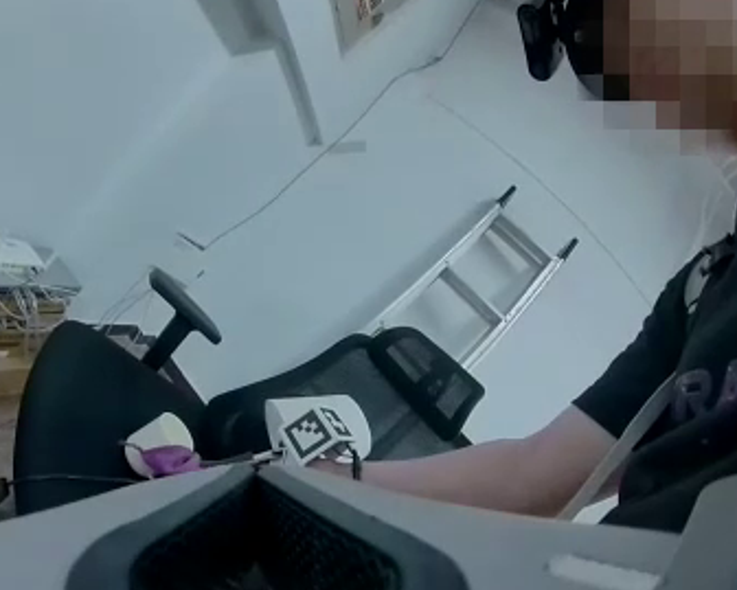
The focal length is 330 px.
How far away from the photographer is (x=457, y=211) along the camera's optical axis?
163.9 centimetres

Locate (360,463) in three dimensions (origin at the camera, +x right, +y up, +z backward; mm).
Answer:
(0, -216, -410)

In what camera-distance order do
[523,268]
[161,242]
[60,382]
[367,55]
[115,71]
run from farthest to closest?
1. [523,268]
2. [367,55]
3. [161,242]
4. [115,71]
5. [60,382]

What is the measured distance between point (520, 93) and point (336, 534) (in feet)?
7.349

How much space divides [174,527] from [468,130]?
1966 millimetres

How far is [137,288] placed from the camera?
1.227 meters

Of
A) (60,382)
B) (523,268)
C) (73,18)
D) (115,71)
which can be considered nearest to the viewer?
(60,382)

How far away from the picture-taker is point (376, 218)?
5.245ft

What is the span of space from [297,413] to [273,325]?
1.119 metres

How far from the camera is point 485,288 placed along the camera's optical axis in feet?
5.314

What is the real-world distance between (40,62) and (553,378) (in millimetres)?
2163

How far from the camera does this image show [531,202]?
168.3cm

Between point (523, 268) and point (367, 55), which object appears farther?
point (523, 268)

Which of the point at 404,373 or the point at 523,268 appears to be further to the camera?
the point at 523,268

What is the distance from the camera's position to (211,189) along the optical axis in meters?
1.244

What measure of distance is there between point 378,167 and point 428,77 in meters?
0.655

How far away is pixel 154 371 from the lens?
639 mm

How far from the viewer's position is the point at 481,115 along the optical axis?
172.8cm

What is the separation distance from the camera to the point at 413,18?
1.387 m

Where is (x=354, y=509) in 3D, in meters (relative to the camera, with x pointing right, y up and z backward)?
(-0.001, -0.056, -0.079)

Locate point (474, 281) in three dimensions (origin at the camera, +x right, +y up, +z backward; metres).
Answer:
(0.497, 0.061, -1.620)

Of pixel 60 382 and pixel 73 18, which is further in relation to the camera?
pixel 73 18

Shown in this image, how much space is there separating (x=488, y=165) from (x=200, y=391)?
1829 millimetres
